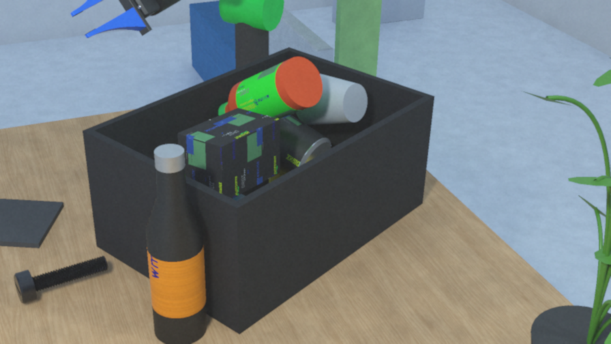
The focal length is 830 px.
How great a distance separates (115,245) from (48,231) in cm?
11.8

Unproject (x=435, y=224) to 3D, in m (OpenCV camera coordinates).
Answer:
(0.180, 0.073, 1.152)

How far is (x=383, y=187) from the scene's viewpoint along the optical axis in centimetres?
109.2

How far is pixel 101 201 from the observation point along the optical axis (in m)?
1.036

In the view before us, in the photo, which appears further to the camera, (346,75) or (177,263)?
(346,75)

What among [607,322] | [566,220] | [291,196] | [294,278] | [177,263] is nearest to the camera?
[607,322]

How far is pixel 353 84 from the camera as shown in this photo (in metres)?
1.106

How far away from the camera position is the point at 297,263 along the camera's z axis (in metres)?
0.990

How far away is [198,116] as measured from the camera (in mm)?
1140

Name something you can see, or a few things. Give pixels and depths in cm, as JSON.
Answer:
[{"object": "cup", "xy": [336, 103], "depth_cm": 110.0}, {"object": "bottle", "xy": [277, 90], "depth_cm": 103.1}, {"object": "box", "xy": [232, 151], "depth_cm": 95.7}, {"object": "bolt", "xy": [55, 278], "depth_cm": 98.7}]

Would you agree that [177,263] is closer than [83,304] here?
Yes

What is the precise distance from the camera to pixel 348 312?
0.983 meters

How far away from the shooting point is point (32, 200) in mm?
1167

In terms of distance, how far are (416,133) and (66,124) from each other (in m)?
0.616

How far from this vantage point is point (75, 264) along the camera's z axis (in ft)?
3.302

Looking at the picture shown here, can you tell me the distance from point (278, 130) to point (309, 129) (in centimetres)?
12.8

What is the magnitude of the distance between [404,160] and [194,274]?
0.360 meters

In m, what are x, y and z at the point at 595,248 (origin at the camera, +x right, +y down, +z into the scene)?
(0.882, 0.233, 2.523)
